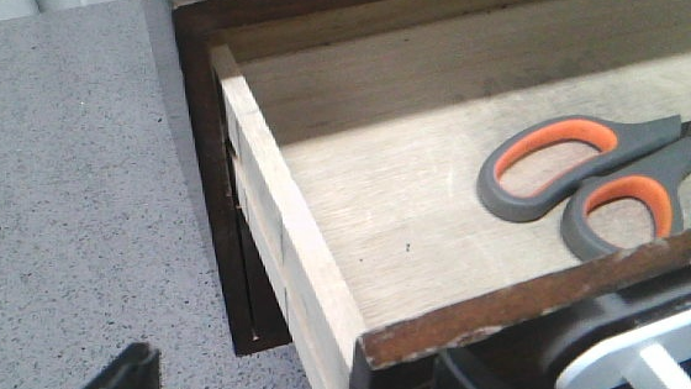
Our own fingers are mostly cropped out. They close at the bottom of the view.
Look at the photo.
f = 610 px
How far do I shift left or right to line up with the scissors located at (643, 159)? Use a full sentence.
Measured sideways from the fingers, the position of the scissors located at (643, 159) is 15.0 cm right.
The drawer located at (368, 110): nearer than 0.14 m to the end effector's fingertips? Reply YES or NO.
NO
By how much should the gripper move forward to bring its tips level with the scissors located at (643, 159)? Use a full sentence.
The axial distance from the jaws to the scissors located at (643, 159) is 15.4 cm.
